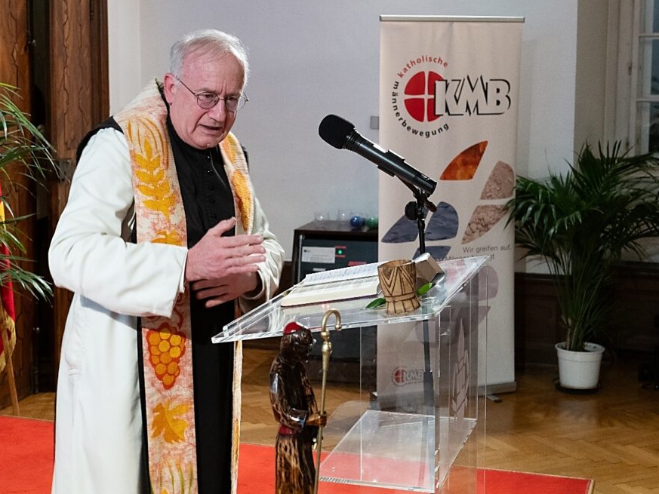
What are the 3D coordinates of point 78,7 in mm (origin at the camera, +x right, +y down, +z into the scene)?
(-1461, -1391, 5686)

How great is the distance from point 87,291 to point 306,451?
601 millimetres

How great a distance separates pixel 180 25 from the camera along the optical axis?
6.66m

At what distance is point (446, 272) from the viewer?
2539 mm

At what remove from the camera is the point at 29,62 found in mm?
5392

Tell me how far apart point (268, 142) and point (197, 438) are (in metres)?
4.32

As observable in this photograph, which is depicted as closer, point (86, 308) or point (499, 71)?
point (86, 308)

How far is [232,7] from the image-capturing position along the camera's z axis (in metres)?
6.55

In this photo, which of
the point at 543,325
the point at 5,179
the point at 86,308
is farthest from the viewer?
the point at 543,325

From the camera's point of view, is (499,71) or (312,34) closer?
(499,71)

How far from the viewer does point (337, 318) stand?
1.90 m

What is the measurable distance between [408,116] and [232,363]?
9.72 ft

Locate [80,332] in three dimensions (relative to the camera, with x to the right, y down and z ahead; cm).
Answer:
(-57, 20, 225)

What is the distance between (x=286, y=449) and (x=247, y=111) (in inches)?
193

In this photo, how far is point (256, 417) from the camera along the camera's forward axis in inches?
193

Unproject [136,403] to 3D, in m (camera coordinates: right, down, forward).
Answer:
(-0.46, 0.37, 2.31)

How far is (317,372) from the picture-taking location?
214cm

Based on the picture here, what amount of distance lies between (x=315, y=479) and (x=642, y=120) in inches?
204

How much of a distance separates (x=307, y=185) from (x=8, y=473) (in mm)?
3095

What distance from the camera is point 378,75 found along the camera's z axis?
6.32 metres

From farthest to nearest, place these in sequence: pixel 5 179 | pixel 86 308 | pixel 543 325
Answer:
pixel 543 325, pixel 5 179, pixel 86 308

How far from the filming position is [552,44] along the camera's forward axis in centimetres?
592

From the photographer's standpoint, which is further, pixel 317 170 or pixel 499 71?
pixel 317 170
